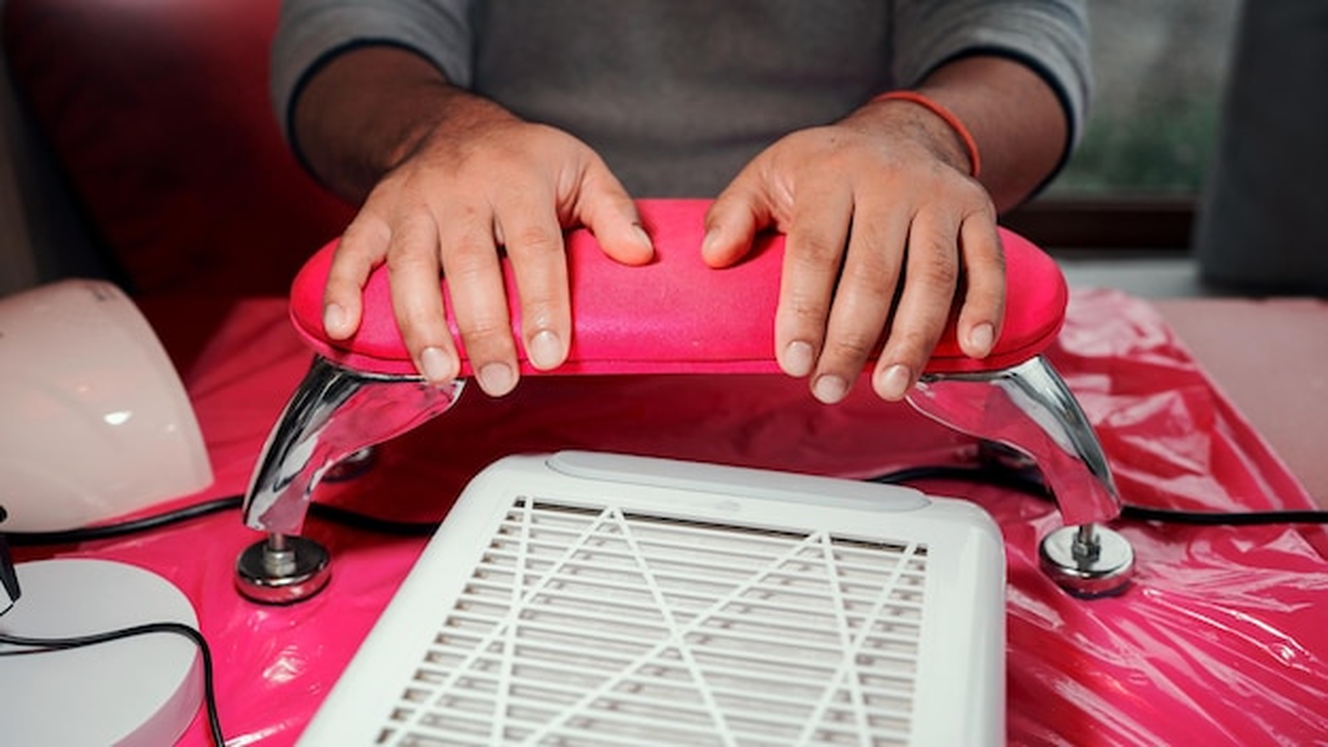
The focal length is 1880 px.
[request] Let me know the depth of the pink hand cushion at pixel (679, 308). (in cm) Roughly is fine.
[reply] The camera is 68 centimetres from the pink hand cushion at pixel (679, 308).
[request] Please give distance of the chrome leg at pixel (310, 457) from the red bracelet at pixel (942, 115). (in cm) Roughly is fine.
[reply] roughly 32 centimetres
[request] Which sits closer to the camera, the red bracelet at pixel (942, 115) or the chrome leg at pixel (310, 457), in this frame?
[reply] Should be the chrome leg.
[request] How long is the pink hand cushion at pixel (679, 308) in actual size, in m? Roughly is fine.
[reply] I make the pink hand cushion at pixel (679, 308) about 0.28 metres.
